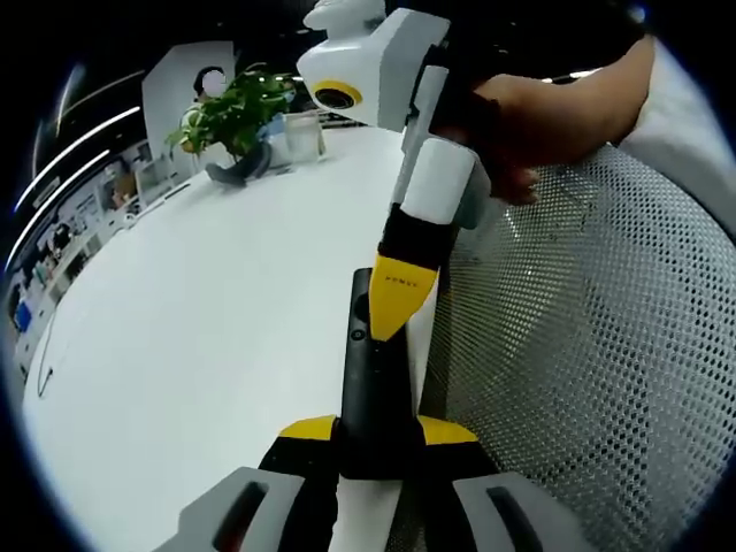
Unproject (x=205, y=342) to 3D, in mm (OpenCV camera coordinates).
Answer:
(-148, 40, 164)

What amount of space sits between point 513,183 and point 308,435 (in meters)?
0.14

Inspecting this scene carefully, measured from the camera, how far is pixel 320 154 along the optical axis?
550 mm

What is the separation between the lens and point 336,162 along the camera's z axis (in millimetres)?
511

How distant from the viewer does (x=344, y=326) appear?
0.18m

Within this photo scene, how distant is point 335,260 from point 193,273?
0.607 ft

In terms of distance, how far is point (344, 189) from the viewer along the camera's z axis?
370mm

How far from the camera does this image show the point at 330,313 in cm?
18.5

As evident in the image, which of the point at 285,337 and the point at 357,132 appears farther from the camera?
the point at 357,132

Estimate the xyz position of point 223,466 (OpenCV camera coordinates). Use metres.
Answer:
(-0.096, 0.105, 0.098)

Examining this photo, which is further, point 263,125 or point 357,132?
point 357,132

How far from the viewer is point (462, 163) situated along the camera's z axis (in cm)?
7.1

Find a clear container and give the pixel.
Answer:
(305, 136)

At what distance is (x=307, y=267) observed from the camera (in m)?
0.23

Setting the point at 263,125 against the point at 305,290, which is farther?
the point at 263,125

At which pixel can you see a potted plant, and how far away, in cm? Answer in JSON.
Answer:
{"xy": [236, 109], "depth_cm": 38.5}

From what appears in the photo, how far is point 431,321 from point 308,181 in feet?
1.26

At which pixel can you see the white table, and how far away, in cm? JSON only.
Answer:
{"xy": [207, 311], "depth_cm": 18.9}

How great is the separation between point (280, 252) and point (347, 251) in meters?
0.08

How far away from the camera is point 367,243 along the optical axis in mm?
251

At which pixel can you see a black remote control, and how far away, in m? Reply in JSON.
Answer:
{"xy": [370, 380], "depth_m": 0.113}
